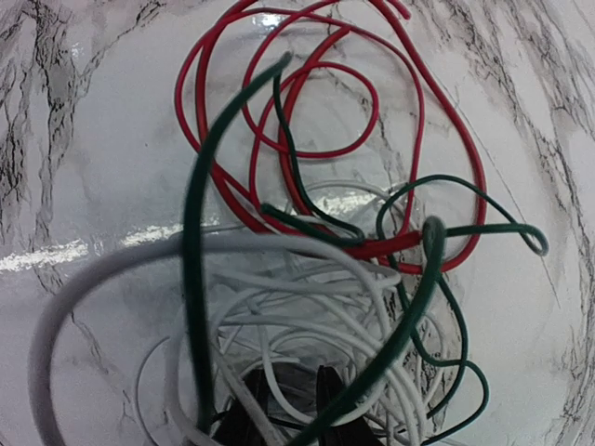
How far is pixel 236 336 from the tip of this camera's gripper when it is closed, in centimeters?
2.4

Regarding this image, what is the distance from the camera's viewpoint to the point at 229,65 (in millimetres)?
98

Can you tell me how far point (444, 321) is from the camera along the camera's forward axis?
10.7 cm

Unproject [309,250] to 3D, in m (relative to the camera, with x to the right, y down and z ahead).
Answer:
(0.006, 0.009, 0.096)

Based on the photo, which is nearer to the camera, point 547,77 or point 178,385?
point 178,385

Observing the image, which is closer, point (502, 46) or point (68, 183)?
point (68, 183)

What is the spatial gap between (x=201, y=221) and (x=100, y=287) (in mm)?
41

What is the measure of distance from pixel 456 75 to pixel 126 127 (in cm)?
12.7

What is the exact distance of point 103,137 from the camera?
0.302 ft

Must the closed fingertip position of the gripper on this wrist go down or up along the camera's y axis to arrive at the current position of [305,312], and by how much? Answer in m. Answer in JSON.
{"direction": "up", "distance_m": 0.023}

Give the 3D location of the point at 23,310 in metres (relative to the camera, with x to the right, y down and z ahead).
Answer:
(-0.097, 0.033, 0.085)

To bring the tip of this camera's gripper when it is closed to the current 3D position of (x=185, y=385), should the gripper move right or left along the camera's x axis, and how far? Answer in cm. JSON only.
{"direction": "left", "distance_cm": 3.6}

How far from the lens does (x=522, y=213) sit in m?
0.114

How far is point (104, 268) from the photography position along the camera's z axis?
9.1cm

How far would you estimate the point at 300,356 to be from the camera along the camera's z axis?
97 mm

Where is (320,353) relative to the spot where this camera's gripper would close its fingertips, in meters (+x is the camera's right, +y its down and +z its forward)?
(0.009, -0.009, 0.005)

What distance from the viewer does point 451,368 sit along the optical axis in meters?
0.107

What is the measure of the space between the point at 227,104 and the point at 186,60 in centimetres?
2.3

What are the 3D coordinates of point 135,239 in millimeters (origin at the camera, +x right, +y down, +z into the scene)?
(-49, 6, 93)

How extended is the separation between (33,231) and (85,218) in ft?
0.078

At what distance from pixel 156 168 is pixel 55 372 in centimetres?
8.5

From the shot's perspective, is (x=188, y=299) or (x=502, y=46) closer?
(x=188, y=299)

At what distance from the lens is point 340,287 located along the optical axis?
100 millimetres

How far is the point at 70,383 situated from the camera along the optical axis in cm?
8.7

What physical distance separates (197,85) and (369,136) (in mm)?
60
